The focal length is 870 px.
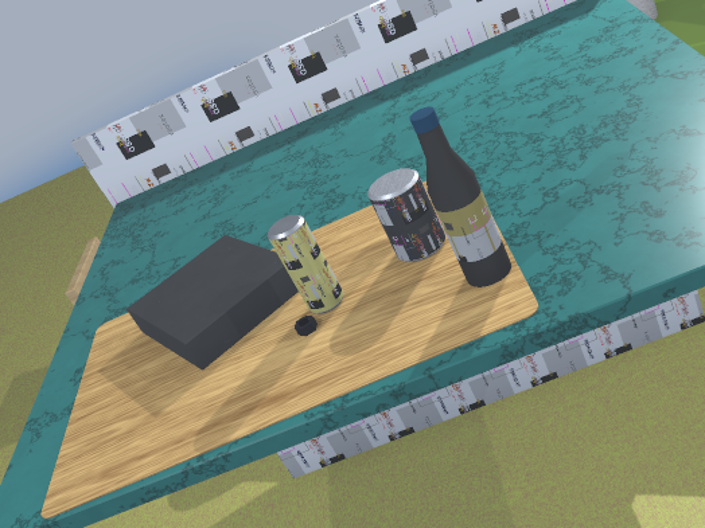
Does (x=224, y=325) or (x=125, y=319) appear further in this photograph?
(x=125, y=319)

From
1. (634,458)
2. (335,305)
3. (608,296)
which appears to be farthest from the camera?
(634,458)

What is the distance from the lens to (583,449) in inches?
79.42

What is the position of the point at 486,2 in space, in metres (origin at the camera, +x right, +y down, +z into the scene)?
(0.270, -0.530, 1.767)

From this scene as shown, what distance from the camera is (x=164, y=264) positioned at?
156.0 centimetres

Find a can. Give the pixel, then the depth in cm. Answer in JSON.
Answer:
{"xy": [406, 214], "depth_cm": 115.5}

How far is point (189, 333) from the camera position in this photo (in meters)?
1.20

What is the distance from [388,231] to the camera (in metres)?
1.19

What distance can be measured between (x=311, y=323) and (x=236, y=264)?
0.21m

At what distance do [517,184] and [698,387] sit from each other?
40.79 inches

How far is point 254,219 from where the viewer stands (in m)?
1.55

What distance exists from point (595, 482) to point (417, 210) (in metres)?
1.05

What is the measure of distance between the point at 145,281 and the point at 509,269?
714 mm

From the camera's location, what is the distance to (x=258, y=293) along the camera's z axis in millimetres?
1230

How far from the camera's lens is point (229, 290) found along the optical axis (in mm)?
1251

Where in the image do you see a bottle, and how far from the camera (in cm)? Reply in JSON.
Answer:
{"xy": [460, 206], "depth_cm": 102.0}

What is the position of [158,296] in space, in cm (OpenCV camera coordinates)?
(-29.5, 4.9, 133.7)

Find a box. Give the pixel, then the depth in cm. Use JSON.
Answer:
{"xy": [214, 300], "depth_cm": 124.7}

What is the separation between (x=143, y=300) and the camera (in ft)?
4.42

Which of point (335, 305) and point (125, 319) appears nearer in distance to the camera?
point (335, 305)
